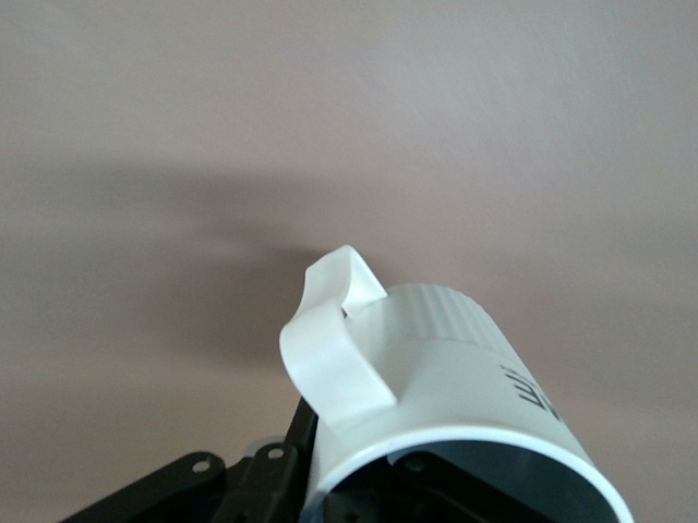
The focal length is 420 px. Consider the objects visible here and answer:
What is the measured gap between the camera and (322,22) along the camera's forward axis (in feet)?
0.82

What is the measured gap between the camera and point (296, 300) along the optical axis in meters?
0.30

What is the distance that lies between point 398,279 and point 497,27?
0.17 m

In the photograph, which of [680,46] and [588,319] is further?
[588,319]

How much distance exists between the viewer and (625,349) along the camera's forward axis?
1.033 feet

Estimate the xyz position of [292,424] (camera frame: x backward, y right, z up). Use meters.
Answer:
(-0.138, -0.019, -0.053)

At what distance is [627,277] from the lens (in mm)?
298

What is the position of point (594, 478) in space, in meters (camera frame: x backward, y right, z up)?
(-0.101, 0.059, -0.052)

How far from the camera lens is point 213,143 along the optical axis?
271mm

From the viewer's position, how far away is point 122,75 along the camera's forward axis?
0.26 m

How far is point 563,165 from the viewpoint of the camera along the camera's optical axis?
274 mm

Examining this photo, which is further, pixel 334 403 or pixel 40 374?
pixel 40 374

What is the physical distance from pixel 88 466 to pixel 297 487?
33.4cm

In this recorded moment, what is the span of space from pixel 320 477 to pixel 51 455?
1.178 feet

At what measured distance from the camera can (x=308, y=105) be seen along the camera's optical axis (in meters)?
0.26

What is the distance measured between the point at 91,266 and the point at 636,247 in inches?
15.09

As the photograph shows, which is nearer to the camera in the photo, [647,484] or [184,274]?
[184,274]

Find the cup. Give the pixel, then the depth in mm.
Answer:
(447, 365), 124 mm
